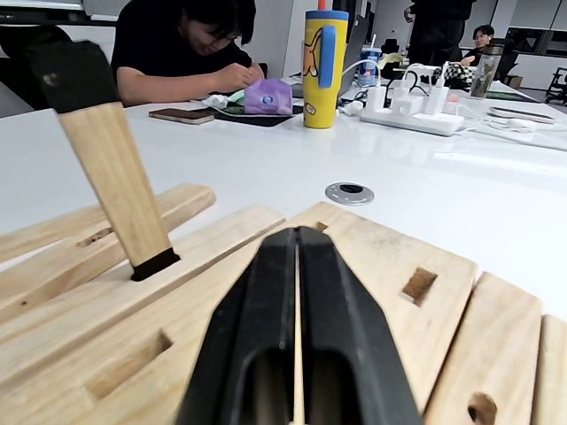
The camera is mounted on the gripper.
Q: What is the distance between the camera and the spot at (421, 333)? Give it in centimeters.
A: around 13.8 cm
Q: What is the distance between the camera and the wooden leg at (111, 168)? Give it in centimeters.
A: around 13.2 cm
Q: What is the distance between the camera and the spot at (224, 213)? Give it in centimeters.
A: around 27.7 cm
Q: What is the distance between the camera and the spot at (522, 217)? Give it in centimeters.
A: around 28.7 cm
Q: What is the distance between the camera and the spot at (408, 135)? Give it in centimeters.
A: around 57.2 cm
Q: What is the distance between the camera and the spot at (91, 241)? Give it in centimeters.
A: around 20.7 cm
